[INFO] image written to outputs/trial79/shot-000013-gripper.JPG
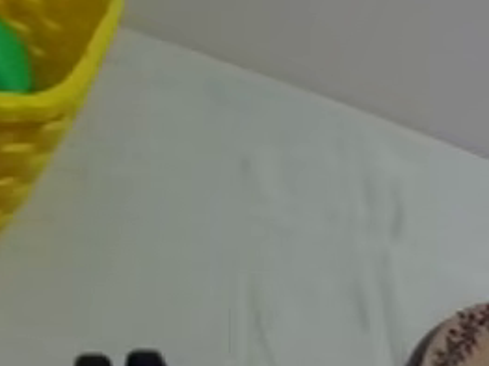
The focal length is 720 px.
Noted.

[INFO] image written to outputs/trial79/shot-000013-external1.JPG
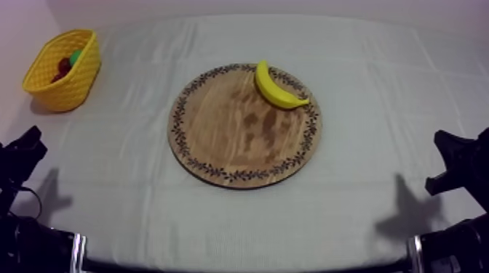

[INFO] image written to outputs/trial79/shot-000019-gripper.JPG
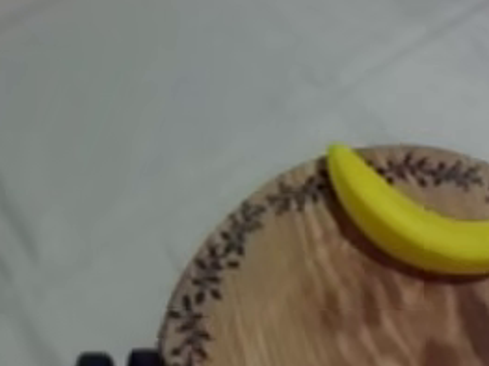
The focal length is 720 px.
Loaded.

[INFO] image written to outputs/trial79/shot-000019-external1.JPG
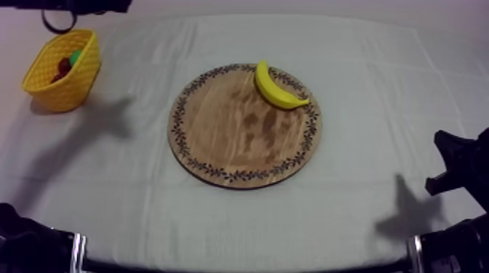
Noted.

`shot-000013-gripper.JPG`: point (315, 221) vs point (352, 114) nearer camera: Point (315, 221).
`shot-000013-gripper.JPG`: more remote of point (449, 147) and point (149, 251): Point (449, 147).
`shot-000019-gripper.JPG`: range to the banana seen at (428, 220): 47.0cm.
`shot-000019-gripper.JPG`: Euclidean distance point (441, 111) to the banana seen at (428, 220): 11.7cm.
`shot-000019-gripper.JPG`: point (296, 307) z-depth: 45.7cm.
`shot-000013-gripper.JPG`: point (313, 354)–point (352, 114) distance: 32.8cm.
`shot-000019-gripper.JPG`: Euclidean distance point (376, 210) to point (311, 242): 4.9cm.
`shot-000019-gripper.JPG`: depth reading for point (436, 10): 60.9cm.
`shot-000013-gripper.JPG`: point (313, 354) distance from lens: 40.0cm.
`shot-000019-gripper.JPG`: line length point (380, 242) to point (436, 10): 24.5cm.
